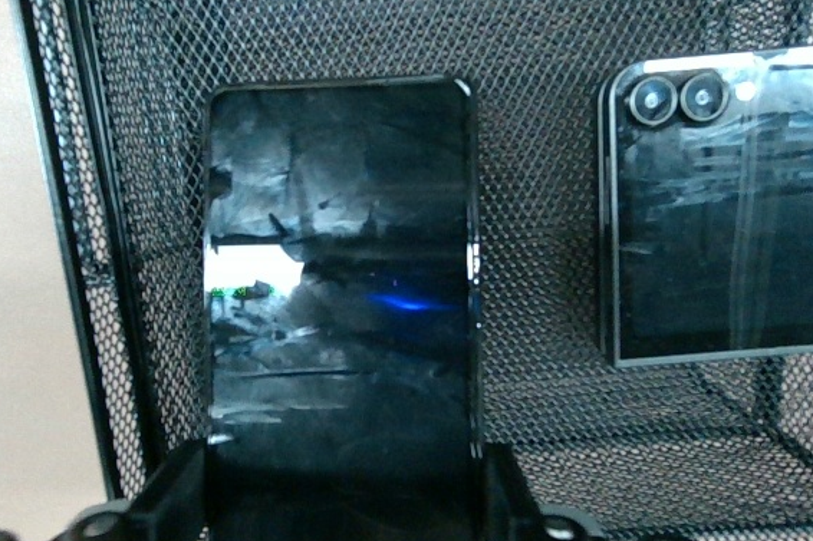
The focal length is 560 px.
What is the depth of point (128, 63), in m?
0.167
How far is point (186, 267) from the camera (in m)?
0.202
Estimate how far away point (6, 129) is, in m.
0.278
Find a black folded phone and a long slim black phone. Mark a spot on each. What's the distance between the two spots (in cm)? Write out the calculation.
Black folded phone: pixel (728, 217), depth ~ 14.7 cm
Long slim black phone: pixel (342, 289), depth ~ 14.6 cm
Gap across the image ~ 10.5 cm
Depth gap = 14.7 - 14.6 = 0.1 cm
Straight-line distance = sqrt(gap across the image**2 + depth gap**2) = sqrt(10.5**2 + 0.1**2) = 10.5 cm
